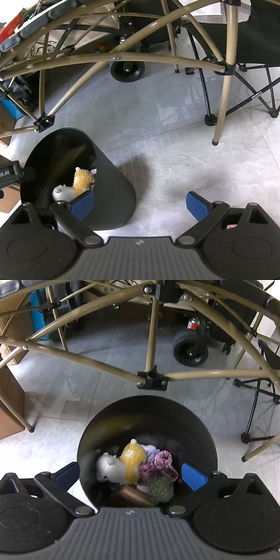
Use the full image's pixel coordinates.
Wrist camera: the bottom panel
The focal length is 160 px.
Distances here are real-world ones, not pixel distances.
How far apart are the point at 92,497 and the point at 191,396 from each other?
0.560 m

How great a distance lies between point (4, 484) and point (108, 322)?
1.101 metres

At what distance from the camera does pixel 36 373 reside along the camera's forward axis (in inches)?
26.28

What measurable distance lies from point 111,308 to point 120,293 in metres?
1.192

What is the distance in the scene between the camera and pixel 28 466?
0.453 m

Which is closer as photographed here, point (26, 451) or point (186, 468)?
point (186, 468)

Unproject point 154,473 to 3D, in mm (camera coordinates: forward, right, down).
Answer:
(394, 37, 135)

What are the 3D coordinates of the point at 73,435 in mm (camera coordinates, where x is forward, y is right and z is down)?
(526, -233, 55)

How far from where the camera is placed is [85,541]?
0.039 metres

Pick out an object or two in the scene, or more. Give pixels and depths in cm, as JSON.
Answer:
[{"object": "wheeled cart", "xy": [190, 349], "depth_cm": 64.3}, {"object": "crumpled purple cloth", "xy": [159, 466], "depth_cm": 40.3}, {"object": "green crumpled ball", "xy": [161, 490], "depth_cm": 35.3}, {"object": "black bin", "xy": [147, 418], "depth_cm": 33.9}, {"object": "yellow knitted toy", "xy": [133, 460], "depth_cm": 37.1}, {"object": "white soft toy", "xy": [111, 469], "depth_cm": 32.2}]

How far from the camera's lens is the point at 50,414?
561 millimetres

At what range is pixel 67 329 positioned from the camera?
23.98 inches

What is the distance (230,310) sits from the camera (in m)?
0.401

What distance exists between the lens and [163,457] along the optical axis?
16.33 inches

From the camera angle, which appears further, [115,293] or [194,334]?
[194,334]

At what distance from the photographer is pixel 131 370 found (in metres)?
0.693

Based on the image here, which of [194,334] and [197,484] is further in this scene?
[194,334]

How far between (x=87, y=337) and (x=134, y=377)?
76.9cm
